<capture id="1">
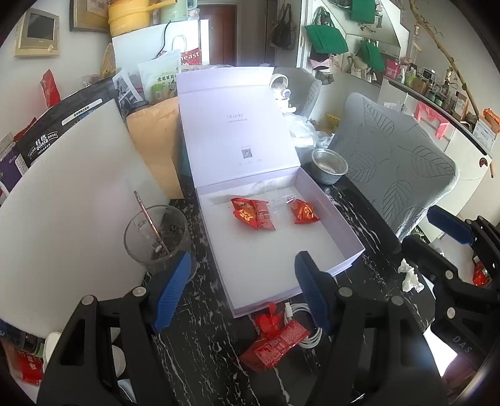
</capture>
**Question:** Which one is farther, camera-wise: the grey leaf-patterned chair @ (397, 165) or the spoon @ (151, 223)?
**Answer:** My answer is the grey leaf-patterned chair.

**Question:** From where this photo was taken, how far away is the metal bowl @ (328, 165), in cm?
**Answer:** It's roughly 46.8cm from the lens.

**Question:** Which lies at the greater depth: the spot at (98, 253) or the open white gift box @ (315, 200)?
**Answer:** That's the open white gift box @ (315, 200).

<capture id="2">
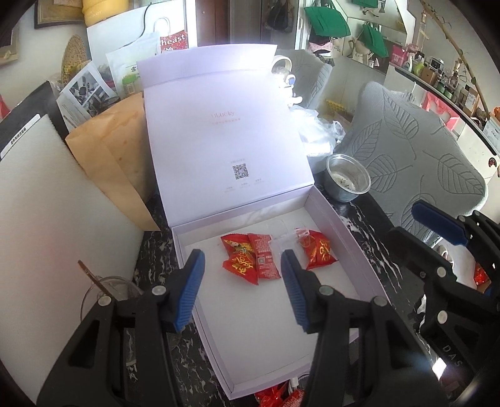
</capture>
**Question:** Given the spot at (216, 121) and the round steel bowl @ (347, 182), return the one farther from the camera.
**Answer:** The round steel bowl @ (347, 182) is the farther one.

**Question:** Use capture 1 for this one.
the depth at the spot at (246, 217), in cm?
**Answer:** Approximately 32.8cm.

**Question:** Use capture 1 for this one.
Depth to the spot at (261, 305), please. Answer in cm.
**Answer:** I'd say 23.1cm.

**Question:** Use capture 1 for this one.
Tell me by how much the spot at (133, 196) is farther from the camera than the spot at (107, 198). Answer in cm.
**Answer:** 6.1cm, approximately.

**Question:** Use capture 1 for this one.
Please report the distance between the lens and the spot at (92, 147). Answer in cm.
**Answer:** I'd say 18.7cm.

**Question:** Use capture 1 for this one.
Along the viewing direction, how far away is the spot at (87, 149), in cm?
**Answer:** 17.7cm from the camera.

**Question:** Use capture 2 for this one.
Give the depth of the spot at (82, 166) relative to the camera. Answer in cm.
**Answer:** That's 17.2cm.

